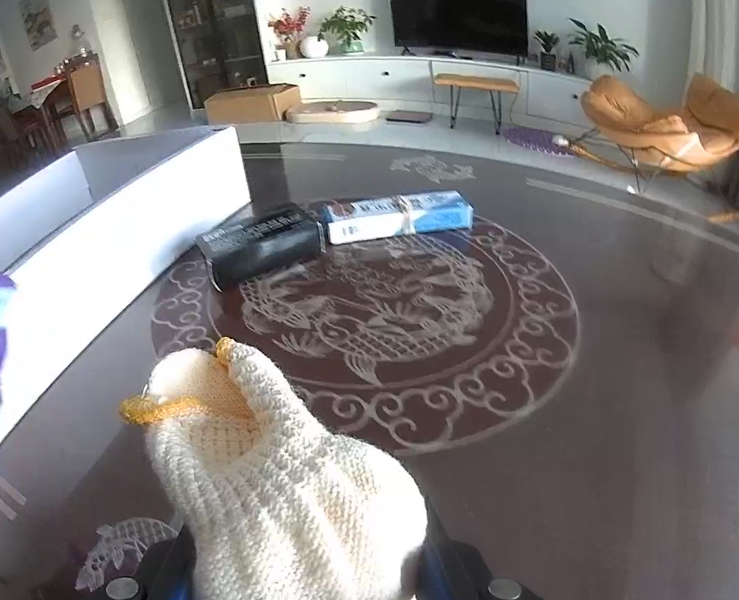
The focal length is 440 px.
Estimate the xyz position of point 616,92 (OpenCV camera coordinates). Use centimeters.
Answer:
(123.8, -109.0, 179.1)

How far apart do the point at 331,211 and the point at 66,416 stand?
0.991 ft

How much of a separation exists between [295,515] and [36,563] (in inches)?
9.11

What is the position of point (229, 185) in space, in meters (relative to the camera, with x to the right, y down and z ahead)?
(-0.148, -0.131, 0.459)

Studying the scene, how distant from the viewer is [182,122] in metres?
3.144

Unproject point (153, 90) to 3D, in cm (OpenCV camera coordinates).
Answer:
(-198.5, -218.4, 366.4)

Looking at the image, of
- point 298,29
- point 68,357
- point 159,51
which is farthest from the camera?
point 159,51

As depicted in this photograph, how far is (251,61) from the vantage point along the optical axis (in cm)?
294.6

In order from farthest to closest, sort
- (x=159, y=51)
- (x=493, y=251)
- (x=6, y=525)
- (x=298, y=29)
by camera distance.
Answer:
1. (x=159, y=51)
2. (x=298, y=29)
3. (x=493, y=251)
4. (x=6, y=525)

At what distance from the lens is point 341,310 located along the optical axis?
348 millimetres

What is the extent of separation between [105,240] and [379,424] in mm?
266

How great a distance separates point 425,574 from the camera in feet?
0.271

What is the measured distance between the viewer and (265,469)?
93 mm

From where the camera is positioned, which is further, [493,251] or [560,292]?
[493,251]

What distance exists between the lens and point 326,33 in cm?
274.5

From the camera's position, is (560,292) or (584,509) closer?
(584,509)

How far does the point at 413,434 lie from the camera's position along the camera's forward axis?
0.252 m

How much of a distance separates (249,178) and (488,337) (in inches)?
17.08

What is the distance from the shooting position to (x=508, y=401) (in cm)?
27.1

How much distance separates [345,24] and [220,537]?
3280mm

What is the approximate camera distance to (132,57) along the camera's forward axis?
3.476 meters

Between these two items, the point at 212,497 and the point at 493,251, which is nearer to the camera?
the point at 212,497

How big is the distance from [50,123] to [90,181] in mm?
4043
